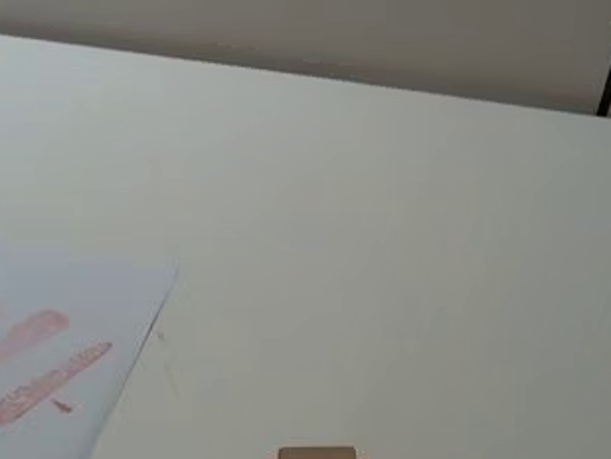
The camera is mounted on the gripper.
the depth at the surface at (301, 285)?
Answer: That's 27.2 cm.
Compare the depth of the surface at (606, 183) and the surface at (66, 58). Which is farther?
Answer: the surface at (66, 58)
Between the surface at (550, 0) and the surface at (101, 6), which is further from where the shot was taken?
Answer: The surface at (101, 6) is farther.
The surface at (301, 285) is how far from the surface at (277, 167)?
Answer: roughly 6.4 cm
Can you measure the surface at (606, 183) to the surface at (66, 58)?
Answer: They're about 24.9 cm apart.
The surface at (311, 272) — depth?
Answer: About 27.6 cm.
